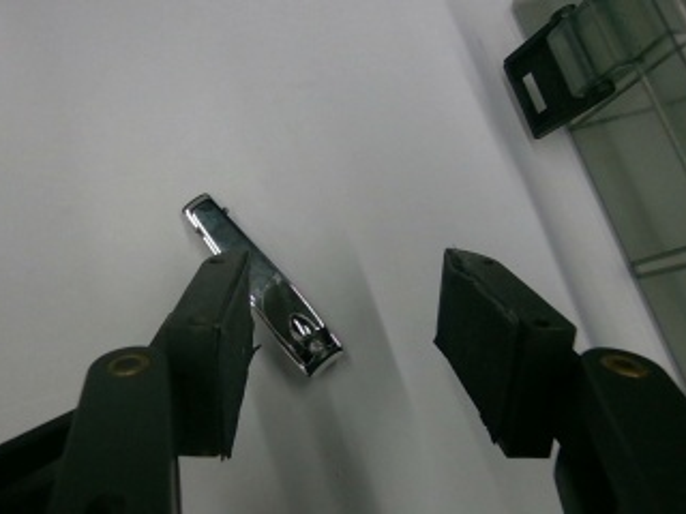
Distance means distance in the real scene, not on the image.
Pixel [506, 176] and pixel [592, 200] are 0.03 m apart.
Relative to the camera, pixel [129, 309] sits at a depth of 0.12 m.
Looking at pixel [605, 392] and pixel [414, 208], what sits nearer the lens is pixel [605, 392].
